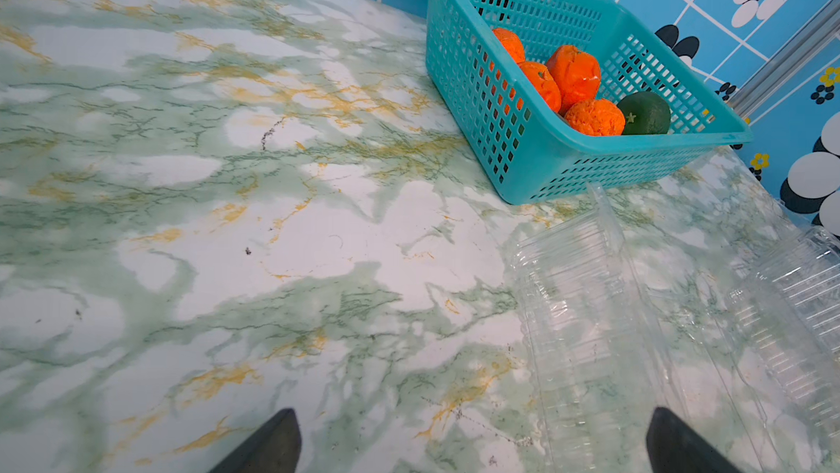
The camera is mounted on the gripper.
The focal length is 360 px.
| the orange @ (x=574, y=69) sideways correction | 13 cm to the right. |
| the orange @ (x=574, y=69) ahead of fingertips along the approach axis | 39 cm. |
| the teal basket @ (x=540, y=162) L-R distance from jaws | 6 cm to the right. |
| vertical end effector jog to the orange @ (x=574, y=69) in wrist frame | 5 cm up. |
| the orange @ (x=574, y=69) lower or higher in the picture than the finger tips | Higher. |
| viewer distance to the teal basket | 27 cm. |
